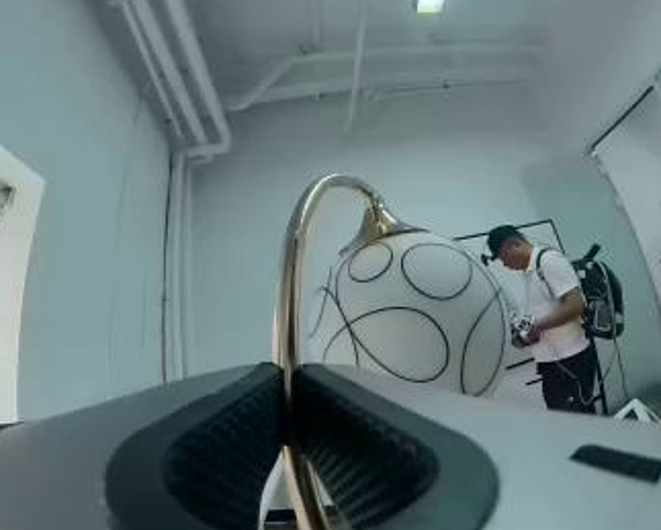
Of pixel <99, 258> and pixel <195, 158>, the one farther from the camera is pixel <195, 158>.
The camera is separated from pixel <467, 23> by 2.23 m.
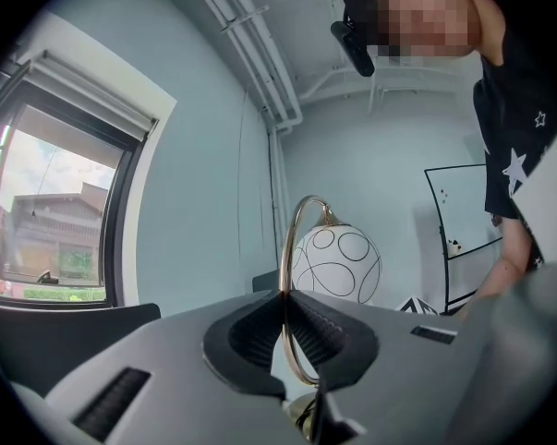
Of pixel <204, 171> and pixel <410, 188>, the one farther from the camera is pixel <410, 188>.
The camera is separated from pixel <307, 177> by 1.62 m.
